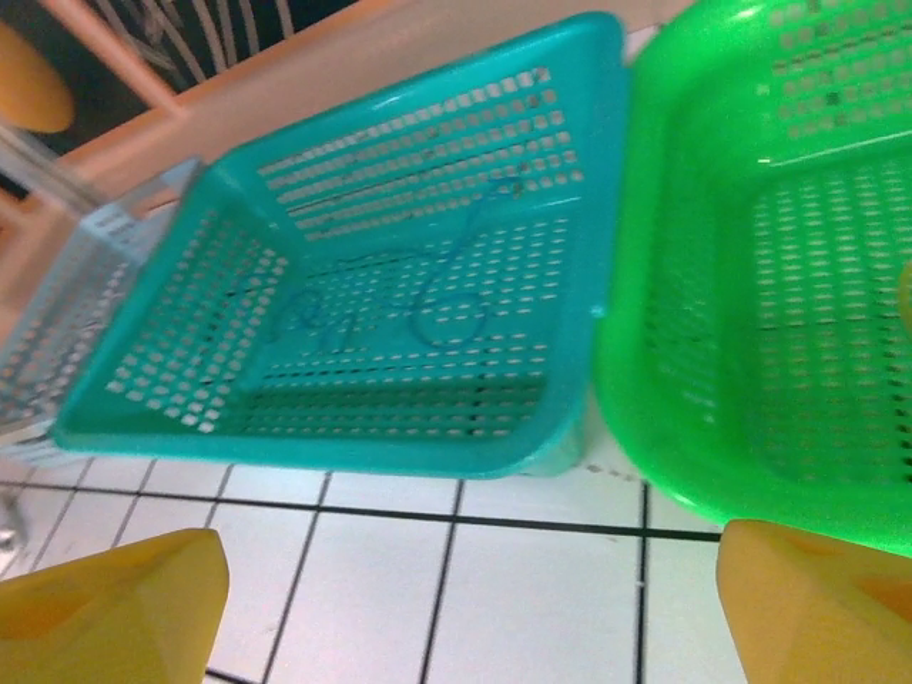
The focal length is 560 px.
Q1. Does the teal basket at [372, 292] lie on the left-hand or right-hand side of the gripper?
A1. Left.

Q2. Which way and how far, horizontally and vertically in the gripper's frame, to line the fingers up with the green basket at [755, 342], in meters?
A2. Right 0.142 m / down 0.046 m.

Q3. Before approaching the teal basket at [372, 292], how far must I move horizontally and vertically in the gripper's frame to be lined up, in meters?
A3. Left 0.068 m / down 0.085 m.

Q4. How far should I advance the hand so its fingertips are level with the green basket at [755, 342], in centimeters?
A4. 17.5 cm.

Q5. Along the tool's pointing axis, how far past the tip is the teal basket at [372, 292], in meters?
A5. 0.343 m.

